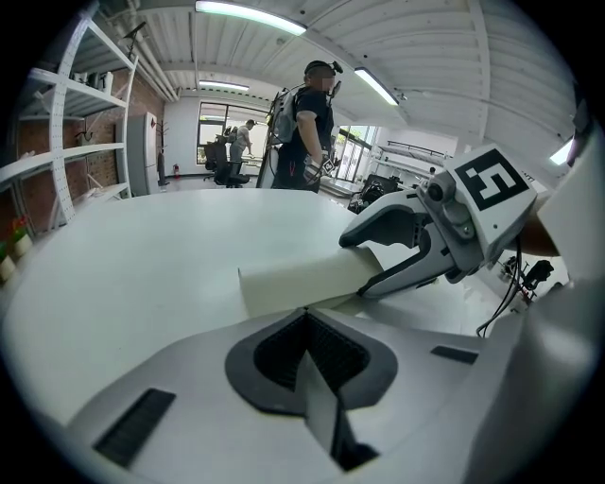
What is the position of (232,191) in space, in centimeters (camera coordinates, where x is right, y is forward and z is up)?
(-21.4, 39.5, 14.6)

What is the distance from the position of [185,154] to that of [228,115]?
192.4 centimetres

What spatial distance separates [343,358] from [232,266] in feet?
0.475

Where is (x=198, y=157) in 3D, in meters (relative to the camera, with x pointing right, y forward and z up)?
(-3.480, 3.732, 2.742)

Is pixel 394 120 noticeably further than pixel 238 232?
Yes

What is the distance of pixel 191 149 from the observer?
3445 mm

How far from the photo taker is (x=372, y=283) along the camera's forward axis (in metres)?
0.126

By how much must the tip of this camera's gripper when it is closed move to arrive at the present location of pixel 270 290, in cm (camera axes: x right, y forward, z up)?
(-3.6, 1.1, 0.8)

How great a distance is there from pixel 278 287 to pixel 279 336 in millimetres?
50

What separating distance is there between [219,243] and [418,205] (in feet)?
0.839

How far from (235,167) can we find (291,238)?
8.761ft

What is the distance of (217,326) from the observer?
0.096 metres

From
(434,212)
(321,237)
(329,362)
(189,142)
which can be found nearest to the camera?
(329,362)

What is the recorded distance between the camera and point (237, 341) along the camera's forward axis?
6.5cm

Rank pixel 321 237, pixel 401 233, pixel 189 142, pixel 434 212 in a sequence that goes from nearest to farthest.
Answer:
pixel 434 212, pixel 401 233, pixel 321 237, pixel 189 142

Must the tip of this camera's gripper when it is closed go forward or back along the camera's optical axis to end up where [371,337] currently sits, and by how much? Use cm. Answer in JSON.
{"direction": "back", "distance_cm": 4.5}

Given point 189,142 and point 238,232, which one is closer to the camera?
point 238,232

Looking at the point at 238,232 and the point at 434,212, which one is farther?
the point at 238,232

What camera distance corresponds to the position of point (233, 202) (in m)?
0.326

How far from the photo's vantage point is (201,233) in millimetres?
196

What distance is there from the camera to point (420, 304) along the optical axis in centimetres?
15.1

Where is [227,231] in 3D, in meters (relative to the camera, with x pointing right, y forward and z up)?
(-0.123, 0.217, 0.014)

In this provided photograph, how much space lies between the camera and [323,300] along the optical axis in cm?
12.4

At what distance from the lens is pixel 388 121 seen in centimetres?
290.9

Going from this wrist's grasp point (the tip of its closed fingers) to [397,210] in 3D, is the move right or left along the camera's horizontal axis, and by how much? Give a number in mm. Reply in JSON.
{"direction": "right", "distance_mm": 104}

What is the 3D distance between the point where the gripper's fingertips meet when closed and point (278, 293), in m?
0.032
